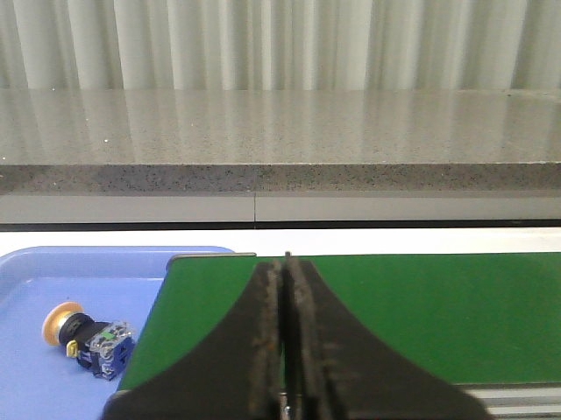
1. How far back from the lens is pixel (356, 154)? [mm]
595
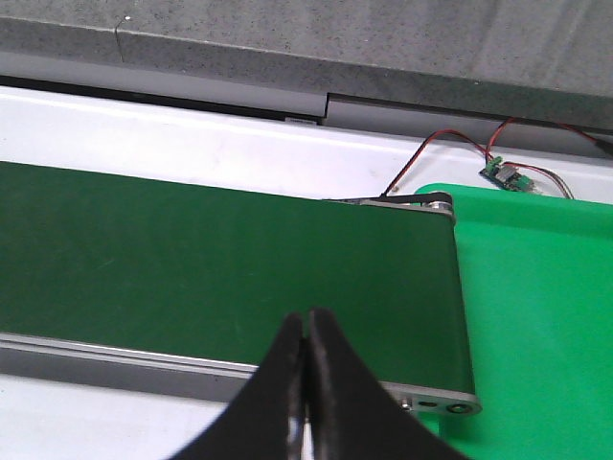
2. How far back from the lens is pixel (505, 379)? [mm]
367
